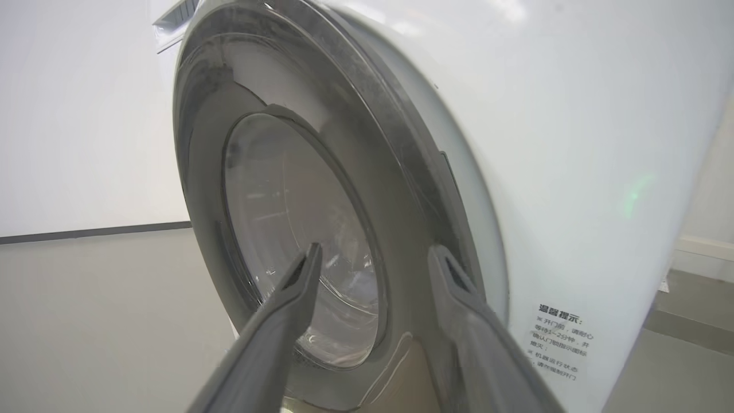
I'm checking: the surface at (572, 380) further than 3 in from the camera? Yes.
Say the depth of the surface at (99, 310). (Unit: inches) 34 in.
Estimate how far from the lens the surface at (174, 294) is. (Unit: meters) 1.01 m.
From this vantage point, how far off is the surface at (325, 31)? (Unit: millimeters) 141 mm.
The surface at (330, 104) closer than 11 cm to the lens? No.
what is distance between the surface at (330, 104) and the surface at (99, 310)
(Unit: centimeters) 118 cm.
